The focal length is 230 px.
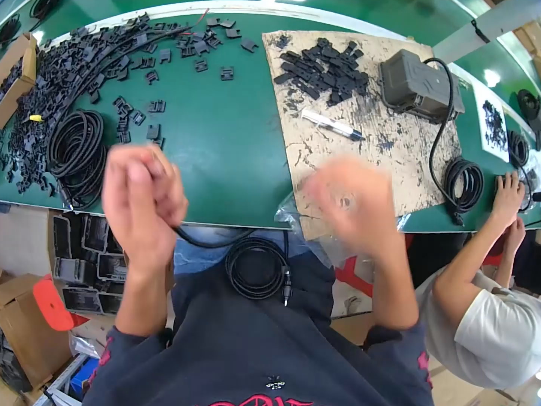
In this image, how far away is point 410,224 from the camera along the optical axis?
15.14 inches

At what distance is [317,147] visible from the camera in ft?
1.180

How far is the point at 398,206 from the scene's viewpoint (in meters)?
0.380

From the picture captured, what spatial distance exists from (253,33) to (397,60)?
265 mm

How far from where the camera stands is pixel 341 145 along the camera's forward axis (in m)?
0.365

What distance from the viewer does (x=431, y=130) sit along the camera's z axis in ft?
1.266

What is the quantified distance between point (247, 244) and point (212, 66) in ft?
1.158

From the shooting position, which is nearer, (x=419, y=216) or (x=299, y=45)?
(x=299, y=45)

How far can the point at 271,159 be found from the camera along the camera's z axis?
357 millimetres

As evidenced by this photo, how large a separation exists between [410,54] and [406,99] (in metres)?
0.091

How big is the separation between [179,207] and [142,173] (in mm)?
64

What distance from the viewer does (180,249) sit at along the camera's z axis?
503mm

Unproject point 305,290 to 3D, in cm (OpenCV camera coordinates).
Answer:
(7.5, 18.3, 46.1)

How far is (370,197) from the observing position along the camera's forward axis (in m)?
0.210

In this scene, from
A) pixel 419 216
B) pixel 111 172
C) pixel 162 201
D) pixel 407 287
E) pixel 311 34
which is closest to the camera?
pixel 111 172

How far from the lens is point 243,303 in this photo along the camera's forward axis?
0.391 metres

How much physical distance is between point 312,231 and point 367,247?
0.128 m

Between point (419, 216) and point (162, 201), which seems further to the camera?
point (419, 216)

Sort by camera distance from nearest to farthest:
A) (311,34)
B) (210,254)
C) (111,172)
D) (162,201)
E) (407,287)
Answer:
(111,172), (162,201), (407,287), (311,34), (210,254)

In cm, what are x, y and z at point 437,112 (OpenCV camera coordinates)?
(34.2, -18.0, 35.2)

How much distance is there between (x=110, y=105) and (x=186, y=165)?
197 millimetres

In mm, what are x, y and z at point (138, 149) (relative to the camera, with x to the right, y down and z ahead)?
(-97, -40, 148)
